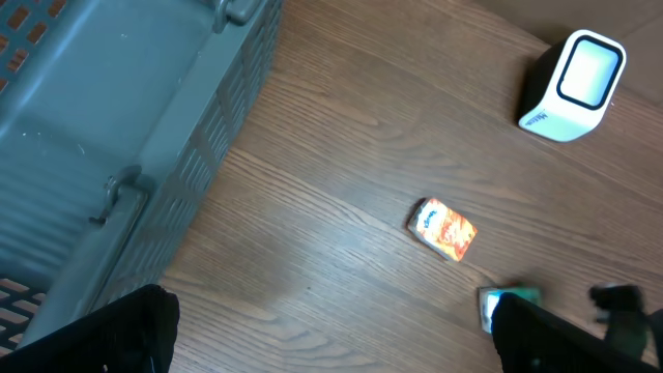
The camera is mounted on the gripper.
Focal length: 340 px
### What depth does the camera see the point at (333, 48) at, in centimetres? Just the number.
46.7

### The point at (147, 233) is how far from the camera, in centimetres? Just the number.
21.8

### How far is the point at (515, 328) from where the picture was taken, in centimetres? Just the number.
8.5

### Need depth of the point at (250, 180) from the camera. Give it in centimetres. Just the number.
42.0

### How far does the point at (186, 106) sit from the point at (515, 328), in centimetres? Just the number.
18.9

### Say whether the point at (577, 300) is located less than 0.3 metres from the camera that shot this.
no

